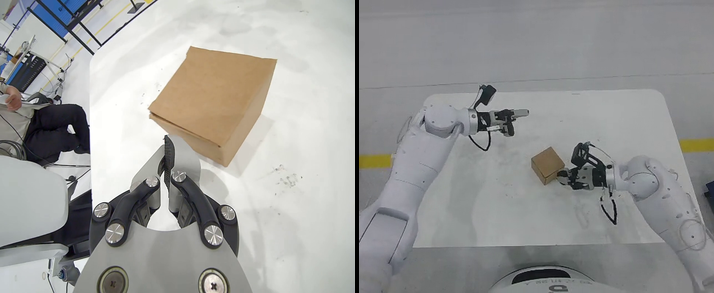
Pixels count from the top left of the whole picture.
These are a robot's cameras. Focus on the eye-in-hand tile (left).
In the depth comparison of the spot at <231, 171> and the carton @ <213, 108>, the closer one is the carton @ <213, 108>.
From the viewpoint of this photo, the spot at <115, 169> is 9.5 in away.
Measured point to point, the carton @ <213, 108> and the spot at <115, 169> are 7.9 in apart.
Given the spot at <229, 154> and the spot at <87, 128>, the farther one from the lens is the spot at <87, 128>.
The vector from the spot at <298, 241> to the spot at <87, 128> has a length of 45.6 in.
